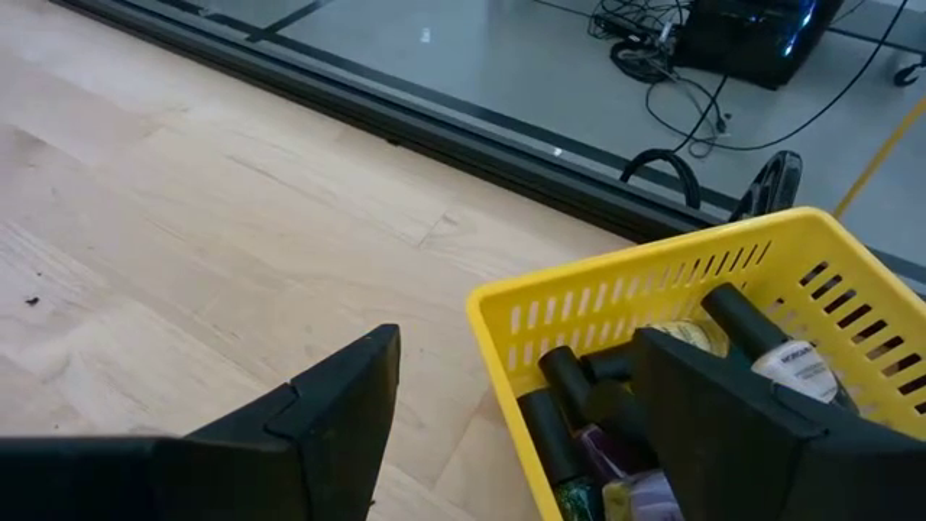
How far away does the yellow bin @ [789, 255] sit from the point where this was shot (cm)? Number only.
19.5
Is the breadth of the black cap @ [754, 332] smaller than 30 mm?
Yep.
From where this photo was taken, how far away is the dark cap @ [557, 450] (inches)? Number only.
6.3
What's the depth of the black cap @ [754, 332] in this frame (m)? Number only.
0.181
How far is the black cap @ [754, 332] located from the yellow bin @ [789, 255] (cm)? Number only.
4.1
